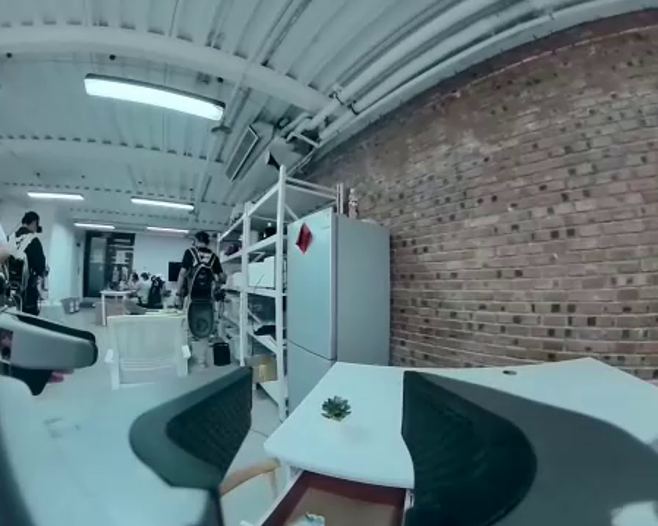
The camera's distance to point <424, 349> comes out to 1.3 m.
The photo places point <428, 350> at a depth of 1.2 m.
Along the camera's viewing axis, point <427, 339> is 1.3 m out.
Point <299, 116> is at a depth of 1.8 m.
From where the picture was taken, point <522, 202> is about 0.9 m away.
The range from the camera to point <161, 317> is 1.1 m.
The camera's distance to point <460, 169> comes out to 1.1 m.
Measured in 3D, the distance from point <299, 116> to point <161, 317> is 2.0 m.
